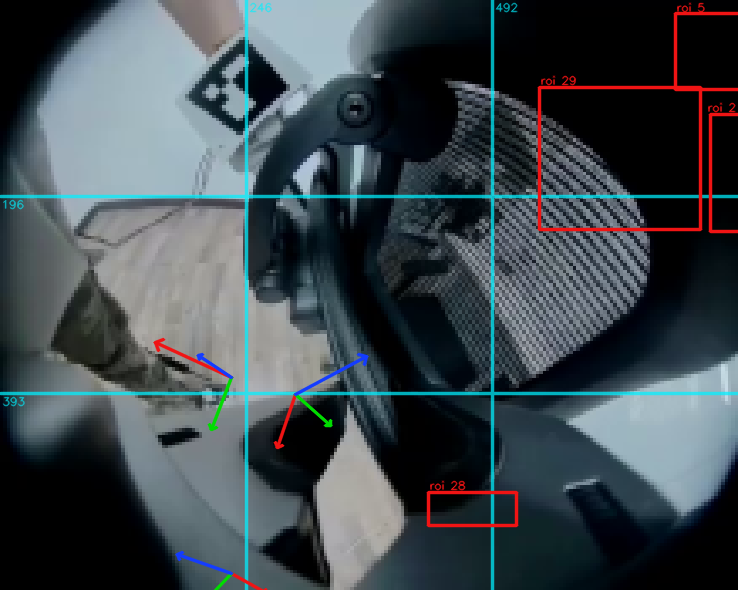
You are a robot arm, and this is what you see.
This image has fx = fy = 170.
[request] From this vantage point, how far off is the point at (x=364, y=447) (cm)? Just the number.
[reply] 70.7
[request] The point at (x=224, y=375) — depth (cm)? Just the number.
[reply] 64.4
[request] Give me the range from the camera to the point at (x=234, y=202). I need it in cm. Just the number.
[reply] 122.2
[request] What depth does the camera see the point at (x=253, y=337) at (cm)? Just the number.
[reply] 81.3
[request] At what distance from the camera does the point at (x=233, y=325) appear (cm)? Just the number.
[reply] 79.2
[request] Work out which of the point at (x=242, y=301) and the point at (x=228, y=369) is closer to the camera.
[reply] point at (x=228, y=369)
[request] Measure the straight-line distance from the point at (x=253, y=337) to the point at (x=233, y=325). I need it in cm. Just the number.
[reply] 13.0
